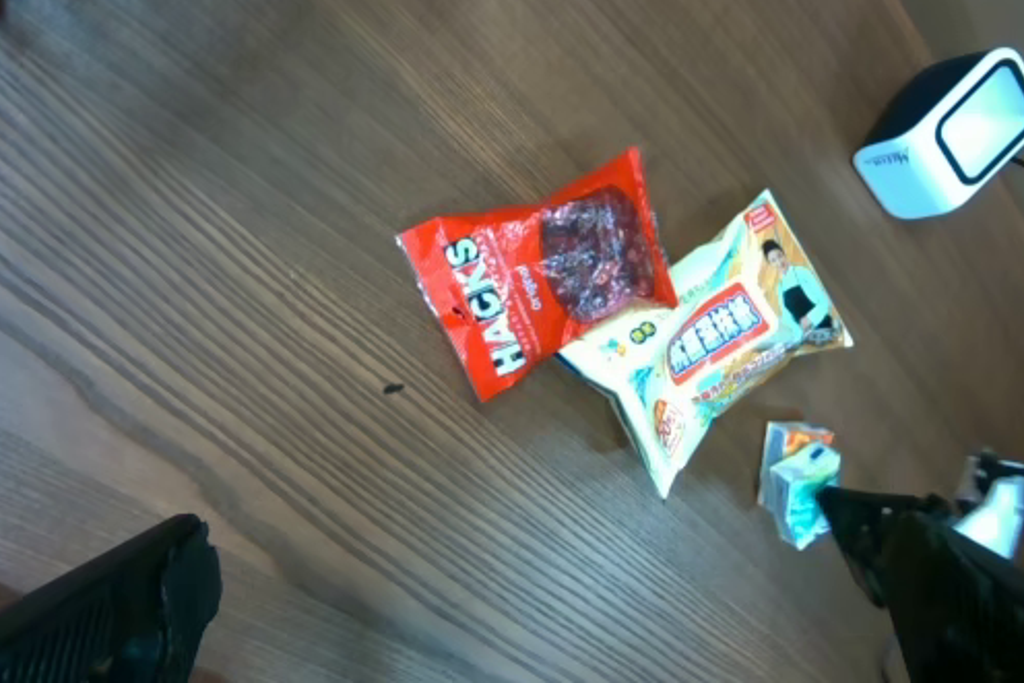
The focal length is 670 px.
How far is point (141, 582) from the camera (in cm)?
7.9
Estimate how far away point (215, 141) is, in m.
0.357
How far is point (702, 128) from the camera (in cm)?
49.8
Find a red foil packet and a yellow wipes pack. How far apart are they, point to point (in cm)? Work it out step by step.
Red foil packet: pixel (535, 269), depth ≈ 41.0 cm
Yellow wipes pack: pixel (678, 360), depth ≈ 47.5 cm
Offset in the image plane ≈ 11.6 cm
Depth offset = 47.5 - 41.0 = 6.5 cm
Straight-line distance = √(offset in the image plane² + depth offset²) = √(11.6² + 6.5²) = 13.3 cm
